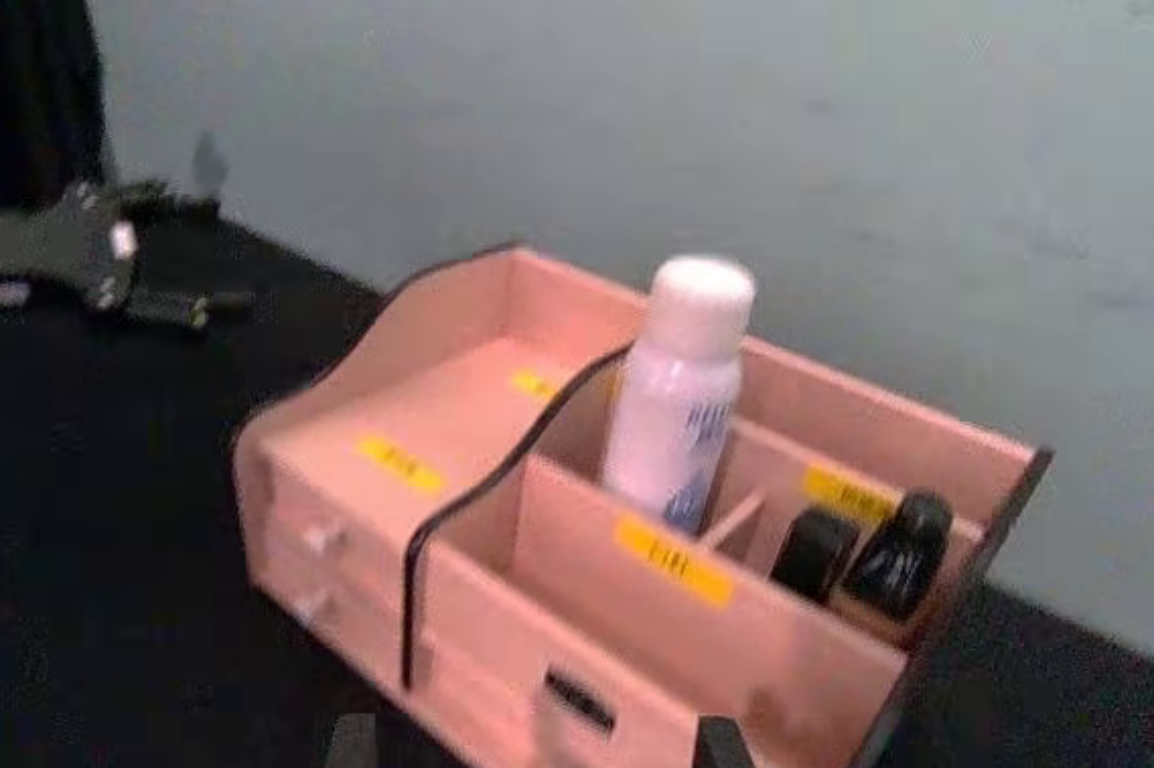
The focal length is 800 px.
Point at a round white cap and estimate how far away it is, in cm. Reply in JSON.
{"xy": [700, 298], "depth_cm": 26.8}
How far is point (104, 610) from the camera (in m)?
0.381
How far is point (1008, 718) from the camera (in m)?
0.375
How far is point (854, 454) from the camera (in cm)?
35.2
